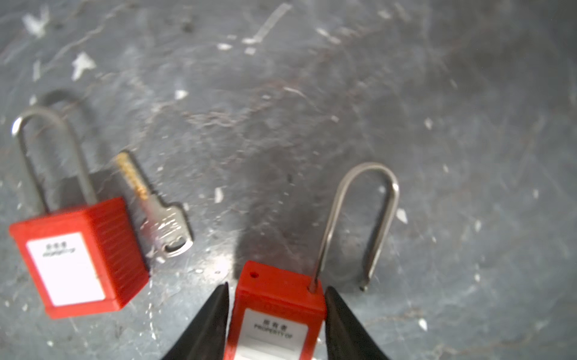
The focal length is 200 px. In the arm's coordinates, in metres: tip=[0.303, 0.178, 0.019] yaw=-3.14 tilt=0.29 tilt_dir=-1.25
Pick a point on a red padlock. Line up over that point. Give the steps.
Red padlock: at (274, 299)
Where the gripper would land: (273, 295)
Offset right in the picture ≈ 0.001 m
Offset up in the picture ≈ 0.009 m
Picture right, in the arm's axes = (cos(yaw), sin(yaw)) = (cos(-3.14), sin(-3.14)) = (-1.000, -0.002)
Picture up, in the arm's axes = (-sin(yaw), cos(yaw)) = (0.002, -1.000)
Move = offset right * picture right + offset up * picture up = 0.001 * (-1.000, -0.002) + 0.009 * (0.002, -1.000) = (-0.001, -0.009) m
New position = tip + move = (0.303, 0.178) + (-0.001, -0.009) = (0.302, 0.169) m
Distance to move = sqrt((-0.001)^2 + (-0.009)^2) = 0.009 m
Already lined up (within 0.02 m)? 0.009 < 0.02, so yes
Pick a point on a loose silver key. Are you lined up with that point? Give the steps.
Loose silver key: at (162, 224)
Where the gripper would land: (273, 295)
Offset right in the picture ≈ -0.056 m
Offset up in the picture ≈ 0.027 m
Picture right, in the arm's axes = (cos(yaw), sin(yaw)) = (cos(-3.14), sin(-3.14)) = (-1.000, -0.002)
Picture up, in the arm's axes = (-sin(yaw), cos(yaw)) = (0.002, -1.000)
Move = offset right * picture right + offset up * picture up = -0.056 * (-1.000, -0.002) + 0.027 * (0.002, -1.000) = (0.056, -0.027) m
New position = tip + move = (0.303, 0.178) + (0.056, -0.027) = (0.359, 0.151) m
Distance to move = sqrt(0.056^2 + (-0.027)^2) = 0.062 m
Lined up (within 0.02 m)? 0.062 >= 0.02, so no
